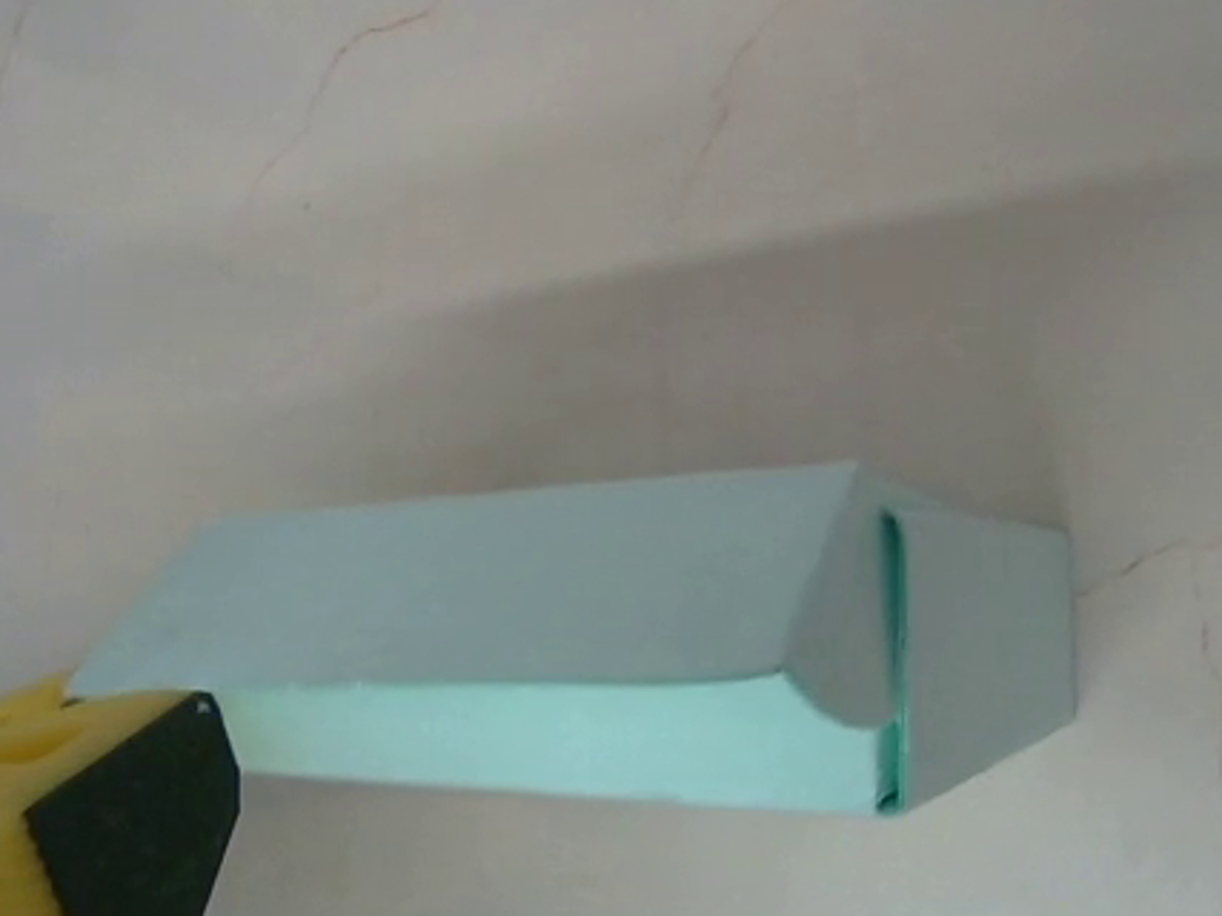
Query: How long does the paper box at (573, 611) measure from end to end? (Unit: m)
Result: 0.190
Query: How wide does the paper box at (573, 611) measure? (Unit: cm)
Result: 4.6
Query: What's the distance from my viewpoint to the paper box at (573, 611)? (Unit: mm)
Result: 157
